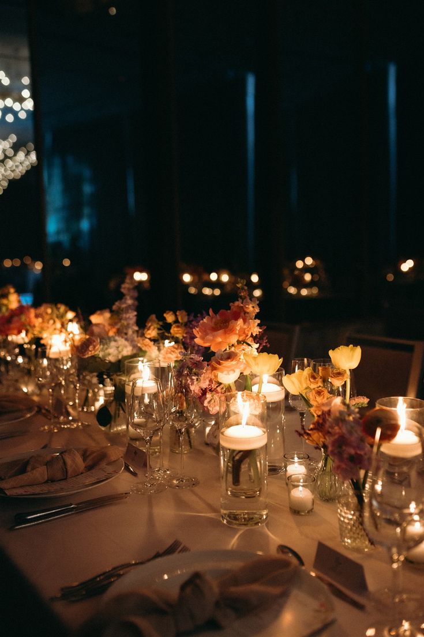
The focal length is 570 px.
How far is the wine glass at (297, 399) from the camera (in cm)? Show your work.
Edge pixels: (307, 358), (301, 428)
Physical size ≈ 18.6 cm
Apparent size = √((307 - 301)² + (428 - 358)²) = 70 px
Depth = focal length · physical size / apparent size = 570 · 18.6 / 70 = 151.5 cm
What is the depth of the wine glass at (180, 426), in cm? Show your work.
Edge pixels: (182, 378), (182, 488)
Physical size ≈ 27.0 cm
Apparent size = 488 - 378 = 110 px
Depth = focal length · physical size / apparent size = 570 · 27.0 / 110 = 139.9 cm
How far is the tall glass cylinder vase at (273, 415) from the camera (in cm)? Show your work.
Edge pixels: (268, 376), (274, 474)
Physical size ≈ 24.7 cm
Apparent size = √((274 - 268)² + (474 - 376)²) = 98 px
Depth = focal length · physical size / apparent size = 570 · 24.7 / 98 = 143.7 cm
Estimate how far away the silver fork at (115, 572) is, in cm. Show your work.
Edge pixels: (54, 601), (186, 546)
Physical size ≈ 22.0 cm
Apparent size = √((186 - 54)² + (601 - 546)²) = 143 px
Depth = focal length · physical size / apparent size = 570 · 22.0 / 143 = 87.7 cm
